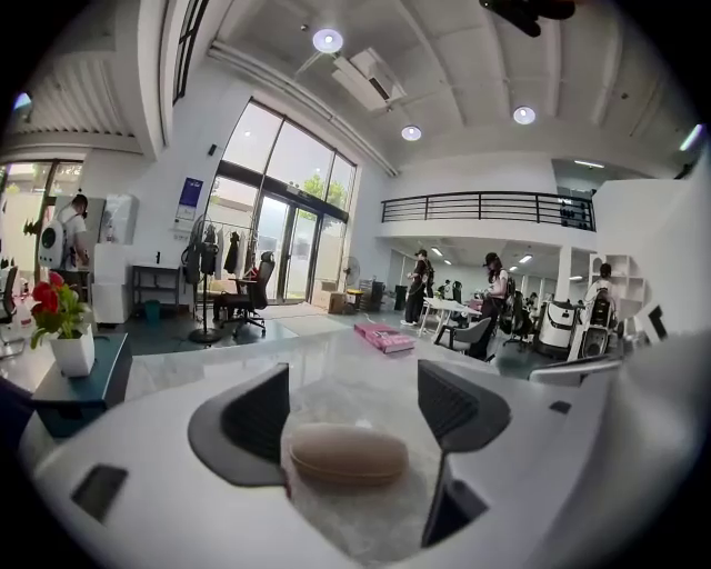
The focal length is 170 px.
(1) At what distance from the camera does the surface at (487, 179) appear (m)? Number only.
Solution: 3.40
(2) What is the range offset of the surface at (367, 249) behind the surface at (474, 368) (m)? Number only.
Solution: 4.65
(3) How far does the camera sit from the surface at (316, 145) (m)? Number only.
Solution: 3.51
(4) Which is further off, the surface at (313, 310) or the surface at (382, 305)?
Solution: surface at (382, 305)
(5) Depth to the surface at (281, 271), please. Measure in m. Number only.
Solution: 3.46
